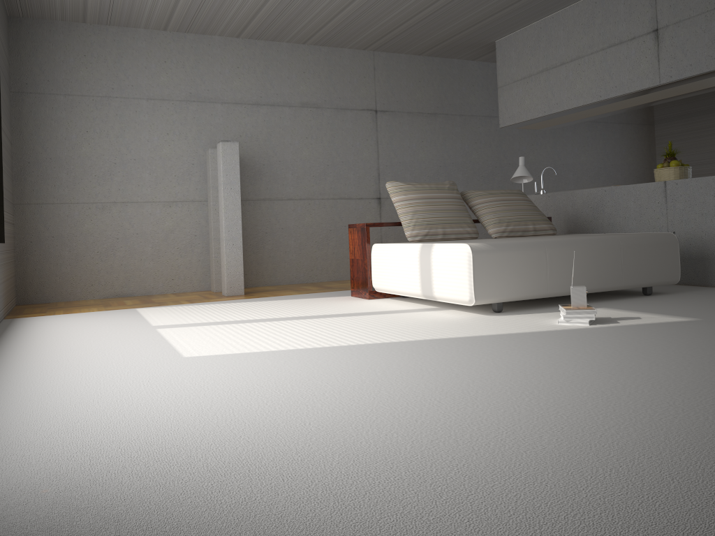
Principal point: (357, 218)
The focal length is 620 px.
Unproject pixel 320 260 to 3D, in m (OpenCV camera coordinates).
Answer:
(-0.48, 0.55, 8.14)

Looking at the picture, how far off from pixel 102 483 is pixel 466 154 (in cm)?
806

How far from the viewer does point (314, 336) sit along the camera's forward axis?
12.6 ft

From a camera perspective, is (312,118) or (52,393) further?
(312,118)

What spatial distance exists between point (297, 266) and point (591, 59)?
430 centimetres

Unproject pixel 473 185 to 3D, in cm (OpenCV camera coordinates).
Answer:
(173, -49, 921)

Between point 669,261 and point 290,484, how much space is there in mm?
4570

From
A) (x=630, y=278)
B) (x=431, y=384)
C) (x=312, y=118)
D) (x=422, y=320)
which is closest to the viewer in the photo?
(x=431, y=384)

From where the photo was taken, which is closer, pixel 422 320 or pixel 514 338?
pixel 514 338

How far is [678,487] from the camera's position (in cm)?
145

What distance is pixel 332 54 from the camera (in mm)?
8320

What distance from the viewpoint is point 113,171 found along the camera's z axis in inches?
280

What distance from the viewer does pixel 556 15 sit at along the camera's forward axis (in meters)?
7.31

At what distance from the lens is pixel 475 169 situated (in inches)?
364

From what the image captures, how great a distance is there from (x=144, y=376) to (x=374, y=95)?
20.7 ft

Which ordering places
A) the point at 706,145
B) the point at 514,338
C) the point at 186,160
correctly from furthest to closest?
the point at 706,145, the point at 186,160, the point at 514,338

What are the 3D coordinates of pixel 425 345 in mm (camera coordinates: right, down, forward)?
(370, 692, 3356)

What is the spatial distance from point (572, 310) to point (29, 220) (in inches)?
225

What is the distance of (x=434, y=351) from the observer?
3.20 meters

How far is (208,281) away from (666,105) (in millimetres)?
8271

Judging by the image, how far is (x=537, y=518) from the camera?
4.35 ft

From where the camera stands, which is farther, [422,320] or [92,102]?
[92,102]

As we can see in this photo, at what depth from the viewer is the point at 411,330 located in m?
3.89
